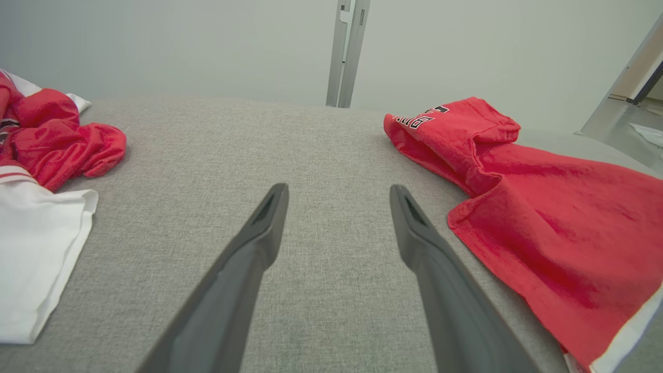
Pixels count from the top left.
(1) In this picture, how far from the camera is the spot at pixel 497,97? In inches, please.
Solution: 32.7 inches or so.
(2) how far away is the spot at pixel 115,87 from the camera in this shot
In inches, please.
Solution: 26.0 inches, roughly.
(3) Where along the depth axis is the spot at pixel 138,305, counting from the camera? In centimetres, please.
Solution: 15.2 centimetres.
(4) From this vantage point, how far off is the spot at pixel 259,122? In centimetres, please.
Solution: The spot at pixel 259,122 sits about 34.4 centimetres away.
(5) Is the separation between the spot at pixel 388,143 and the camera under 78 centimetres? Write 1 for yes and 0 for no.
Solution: 1
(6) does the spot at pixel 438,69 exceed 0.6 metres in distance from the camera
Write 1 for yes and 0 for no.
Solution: 1
